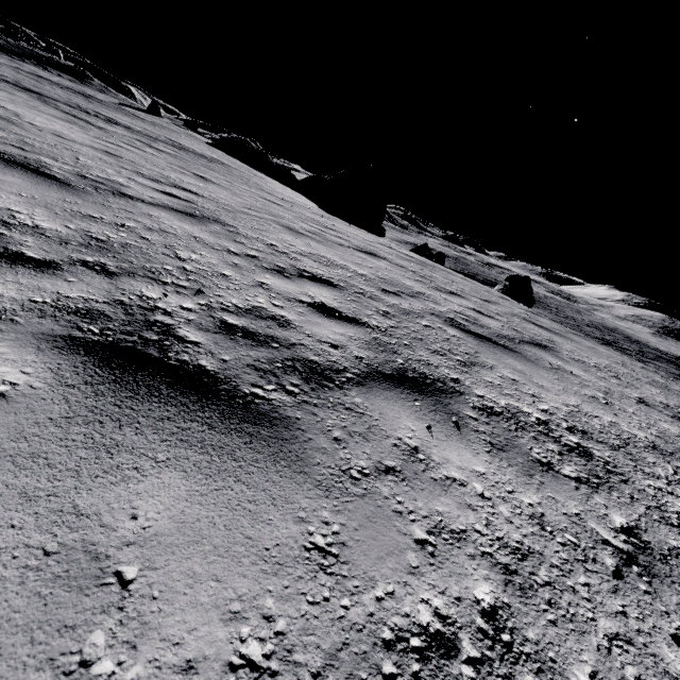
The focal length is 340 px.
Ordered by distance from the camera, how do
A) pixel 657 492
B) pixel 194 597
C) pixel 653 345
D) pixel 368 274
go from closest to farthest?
1. pixel 194 597
2. pixel 657 492
3. pixel 368 274
4. pixel 653 345

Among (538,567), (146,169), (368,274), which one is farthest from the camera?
(146,169)

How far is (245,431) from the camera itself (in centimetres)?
153

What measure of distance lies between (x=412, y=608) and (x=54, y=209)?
4.03 meters

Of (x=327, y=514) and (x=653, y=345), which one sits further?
(x=653, y=345)

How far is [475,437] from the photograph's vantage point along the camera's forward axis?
7.32 ft

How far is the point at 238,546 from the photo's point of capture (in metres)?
1.08

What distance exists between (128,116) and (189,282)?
28248 mm

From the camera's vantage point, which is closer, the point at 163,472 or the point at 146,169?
the point at 163,472

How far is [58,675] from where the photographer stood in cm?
71

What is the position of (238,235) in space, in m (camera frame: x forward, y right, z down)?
(4.85, -1.45, -1.49)

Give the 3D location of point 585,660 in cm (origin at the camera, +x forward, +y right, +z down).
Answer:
(116, 84, 109)

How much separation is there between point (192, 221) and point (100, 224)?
4.98ft

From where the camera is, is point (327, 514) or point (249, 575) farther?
point (327, 514)

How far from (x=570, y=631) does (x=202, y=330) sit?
2248 mm

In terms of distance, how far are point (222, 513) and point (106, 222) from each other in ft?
11.0

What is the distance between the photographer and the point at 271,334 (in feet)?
8.15

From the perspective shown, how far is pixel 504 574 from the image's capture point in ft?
4.44

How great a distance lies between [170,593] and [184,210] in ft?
16.9

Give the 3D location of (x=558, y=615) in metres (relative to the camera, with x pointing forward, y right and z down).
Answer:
(1.28, 0.82, 1.04)

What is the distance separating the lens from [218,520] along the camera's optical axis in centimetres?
113

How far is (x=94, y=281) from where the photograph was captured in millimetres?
2217

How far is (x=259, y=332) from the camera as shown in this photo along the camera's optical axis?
2.45 meters
